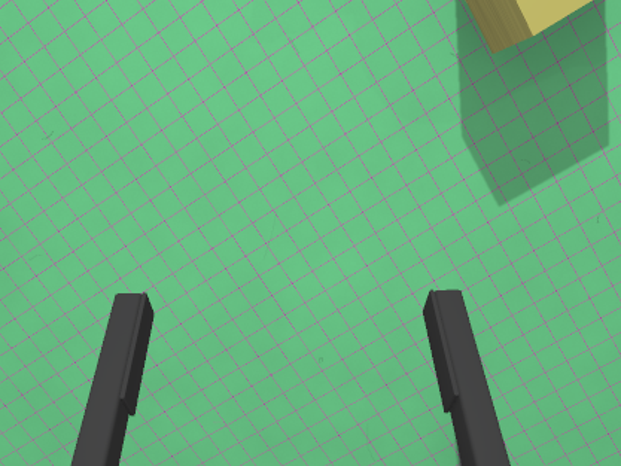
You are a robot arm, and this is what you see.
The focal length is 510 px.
Quick one: depth of pixel column 586, row 270? Answer in m. -> 0.241 m.
Could you work out the distance between pixel column 380, row 170 and pixel column 376, row 140? Answer in m. -> 0.013 m.
Pixel column 513, row 73: less than 0.4 m from camera? -> Yes.
For this image, determine the depth of pixel column 487, row 240. Answer in m. -> 0.238 m.
please estimate depth for pixel column 380, row 170
Answer in m. -> 0.232 m.
What's the camera depth reading for pixel column 376, row 140? Answer in m. -> 0.230 m.
Camera-to-pixel column 547, row 69 range? Answer in m. -> 0.225 m.
